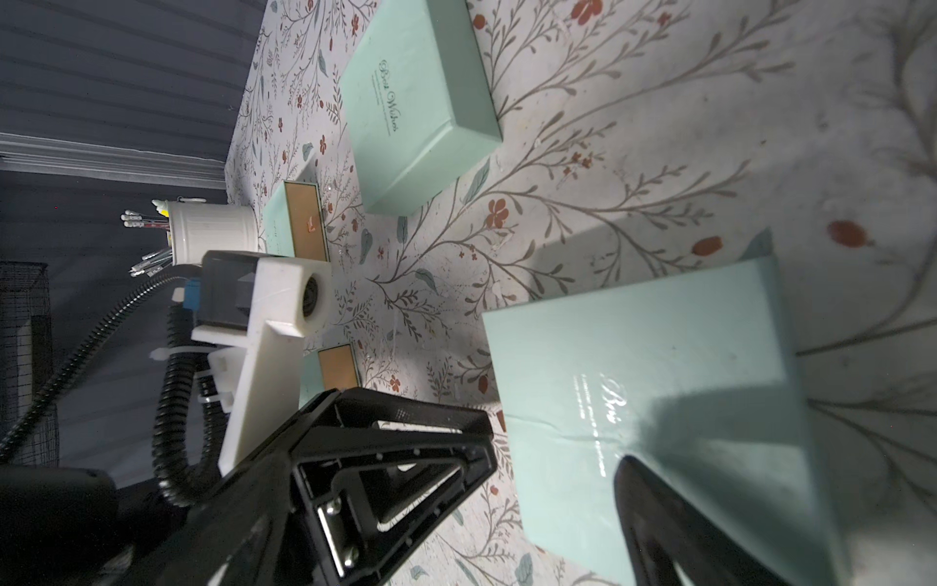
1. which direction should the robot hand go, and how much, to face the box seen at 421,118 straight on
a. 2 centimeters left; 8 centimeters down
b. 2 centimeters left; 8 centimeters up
b
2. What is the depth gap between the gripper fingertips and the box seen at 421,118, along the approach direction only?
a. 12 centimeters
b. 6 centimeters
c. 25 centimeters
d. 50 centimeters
a
